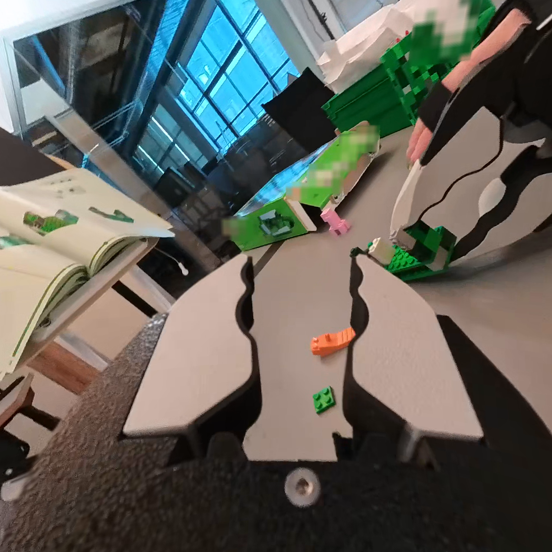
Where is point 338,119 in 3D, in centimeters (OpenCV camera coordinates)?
(15.3, -37.1, 70.6)

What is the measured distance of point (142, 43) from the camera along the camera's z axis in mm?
4326

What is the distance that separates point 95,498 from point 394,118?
28.11 inches

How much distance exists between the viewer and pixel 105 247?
1.332ft

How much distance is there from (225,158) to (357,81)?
4070mm

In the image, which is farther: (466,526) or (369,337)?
(369,337)

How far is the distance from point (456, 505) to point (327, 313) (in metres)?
0.258

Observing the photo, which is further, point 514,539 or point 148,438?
point 148,438

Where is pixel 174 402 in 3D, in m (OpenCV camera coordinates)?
(-0.022, 0.028, 0.068)

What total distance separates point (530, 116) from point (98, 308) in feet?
13.022

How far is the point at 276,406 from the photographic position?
25.1 cm

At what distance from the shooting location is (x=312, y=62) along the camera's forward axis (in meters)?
3.939

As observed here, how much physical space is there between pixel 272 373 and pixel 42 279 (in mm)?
262

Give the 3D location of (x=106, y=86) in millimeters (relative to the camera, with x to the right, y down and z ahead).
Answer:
(-2481, -2799, 4706)

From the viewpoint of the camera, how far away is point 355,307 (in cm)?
9.9

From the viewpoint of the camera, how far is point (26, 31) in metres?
2.289

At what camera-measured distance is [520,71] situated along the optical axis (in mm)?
133

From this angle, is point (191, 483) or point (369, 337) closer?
point (191, 483)

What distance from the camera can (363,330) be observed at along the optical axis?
0.287 feet

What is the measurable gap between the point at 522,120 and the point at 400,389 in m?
0.167

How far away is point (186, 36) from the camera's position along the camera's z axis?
4640 millimetres
